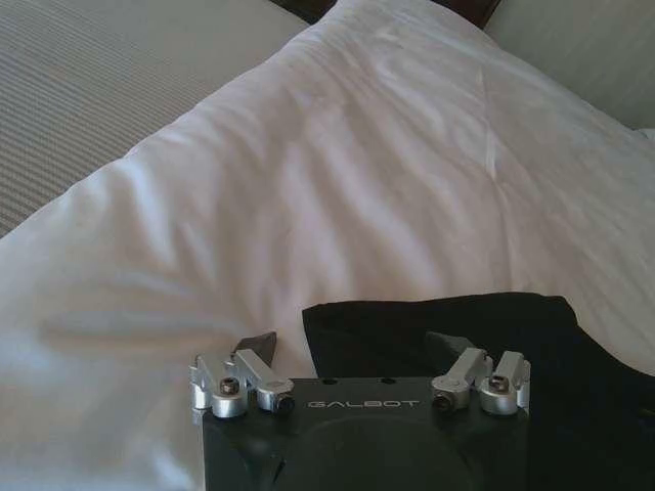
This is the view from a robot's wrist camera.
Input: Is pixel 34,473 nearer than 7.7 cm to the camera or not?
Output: no
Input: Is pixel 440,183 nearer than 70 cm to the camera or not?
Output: yes
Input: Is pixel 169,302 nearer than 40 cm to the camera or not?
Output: yes
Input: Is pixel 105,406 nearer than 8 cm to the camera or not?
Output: no
